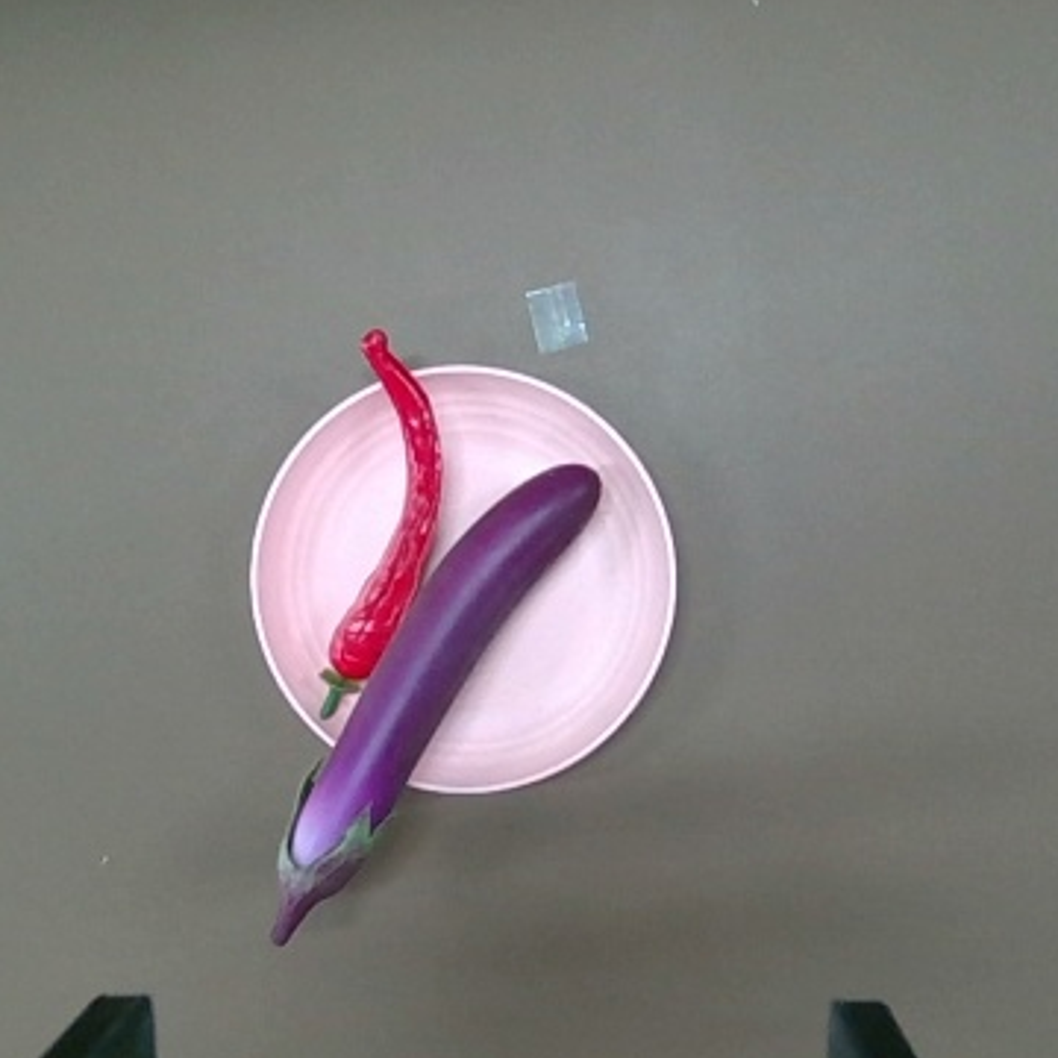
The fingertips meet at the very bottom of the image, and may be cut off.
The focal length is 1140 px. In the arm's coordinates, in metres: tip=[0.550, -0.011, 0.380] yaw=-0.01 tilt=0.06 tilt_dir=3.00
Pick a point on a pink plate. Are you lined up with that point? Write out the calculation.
Pink plate: at (562, 677)
Going straight down, the gripper lands at: (594, 664)
Gap right in the image ≈ -0.015 m
Gap up in the image ≈ -0.006 m
Image right, in the arm's axes = (cos(yaw), sin(yaw)) = (cos(-0.01), sin(-0.01)) = (1.000, -0.010)
Image up, in the arm's axes = (-sin(yaw), cos(yaw)) = (0.010, 1.000)
Move = gap right × image right + gap up × image up = -0.015 × (1.000, -0.010) + (-0.006) × (0.010, 1.000) = (-0.015, -0.006) m
Target = tip + move = (0.550, -0.011) + (-0.015, -0.006) = (0.535, -0.017) m
Distance to move = √((-0.015)² + (-0.006)²) = 0.016 m
Lined up (within 0.02 m)? 0.016 < 0.02, so yes
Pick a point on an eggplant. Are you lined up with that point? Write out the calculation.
Eggplant: at (521, 536)
Going straight down, the gripper lands at: (594, 664)
Gap right in the image ≈ -0.031 m
Gap up in the image ≈ 0.061 m
Image right, in the arm's axes = (cos(yaw), sin(yaw)) = (cos(-0.01), sin(-0.01)) = (1.000, -0.010)
Image up, in the arm's axes = (-sin(yaw), cos(yaw)) = (0.010, 1.000)
Move = gap right × image right + gap up × image up = -0.031 × (1.000, -0.010) + 0.061 × (0.010, 1.000) = (-0.030, 0.061) m
Target = tip + move = (0.550, -0.011) + (-0.030, 0.061) = (0.520, 0.050) m
Distance to move = √((-0.030)² + 0.061²) = 0.068 m
Lined up (within 0.02 m)? 0.068 ≥ 0.02, so no
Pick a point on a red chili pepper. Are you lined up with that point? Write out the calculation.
Red chili pepper: at (360, 642)
Going straight down, the gripper lands at: (594, 664)
Gap right in the image ≈ -0.107 m
Gap up in the image ≈ 0.013 m
Image right, in the arm's axes = (cos(yaw), sin(yaw)) = (cos(-0.01), sin(-0.01)) = (1.000, -0.010)
Image up, in the arm's axes = (-sin(yaw), cos(yaw)) = (0.010, 1.000)
Move = gap right × image right + gap up × image up = -0.107 × (1.000, -0.010) + 0.013 × (0.010, 1.000) = (-0.107, 0.014) m
Target = tip + move = (0.550, -0.011) + (-0.107, 0.014) = (0.443, 0.003) m
Distance to move = √((-0.107)² + 0.014²) = 0.108 m
Lined up (within 0.02 m)? 0.108 ≥ 0.02, so no
